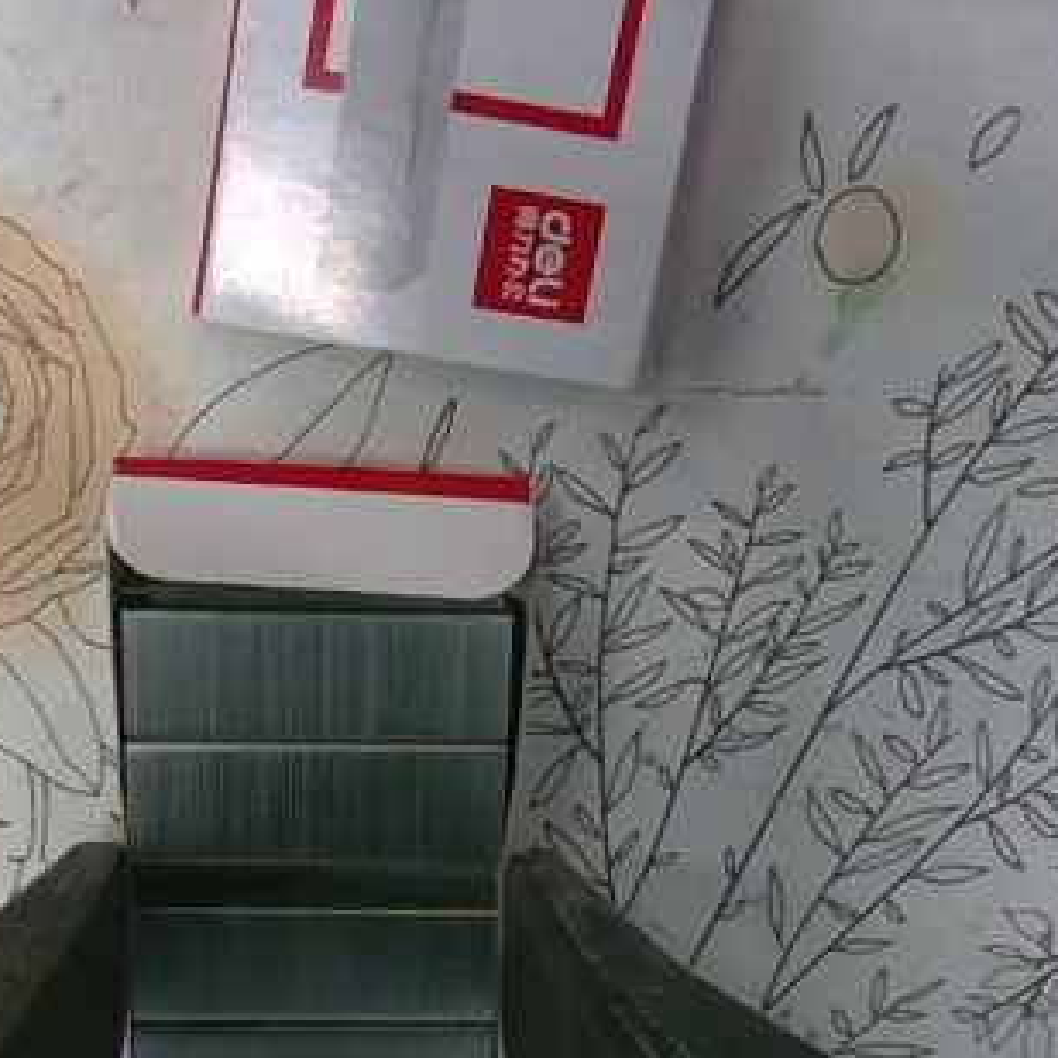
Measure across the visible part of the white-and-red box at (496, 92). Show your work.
Physical span ≈ 3.8 cm
Edges: (230, 50), (685, 123)
Apparent span = √((685 - 230)² + (123 - 50)²) = 461 px
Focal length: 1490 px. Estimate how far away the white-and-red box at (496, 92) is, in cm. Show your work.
Depth = focal length × physical span / apparent span = 1490 × 3.8 / 461 = 12.3 cm
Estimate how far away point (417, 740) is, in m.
0.14
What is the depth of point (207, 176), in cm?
13.4
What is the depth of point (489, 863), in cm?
14.4
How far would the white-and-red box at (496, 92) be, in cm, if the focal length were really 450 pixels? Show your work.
Depth = focal length × physical span / apparent span = 450 × 3.8 / 461 = 3.7 cm
